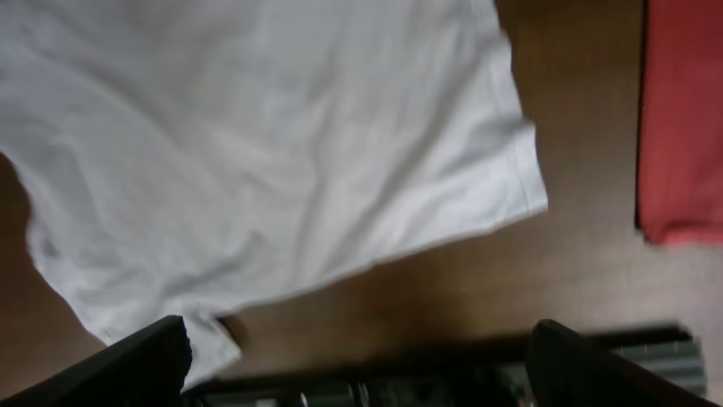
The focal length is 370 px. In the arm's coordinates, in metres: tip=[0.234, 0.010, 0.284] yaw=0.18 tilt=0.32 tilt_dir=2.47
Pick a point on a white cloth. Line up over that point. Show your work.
White cloth: at (260, 143)
Spot straight below the gripper: (421, 184)
Error right in the image: about -0.176 m
Error up in the image: about 0.040 m
Image right, in the arm's axes = (cos(yaw), sin(yaw)) = (cos(0.18), sin(0.18)) = (0.984, 0.179)
Image up, in the arm's axes = (-sin(yaw), cos(yaw)) = (-0.179, 0.984)
Move = error right * image right + error up * image up = -0.176 * (0.984, 0.179) + 0.040 * (-0.179, 0.984) = (-0.180, 0.008) m
Target = tip + move = (0.234, 0.010) + (-0.180, 0.008) = (0.054, 0.018) m
Length of the move = sqrt((-0.180)^2 + 0.008^2) = 0.180 m
Already lined up (within 0.02 m)? 0.180 >= 0.02, so no
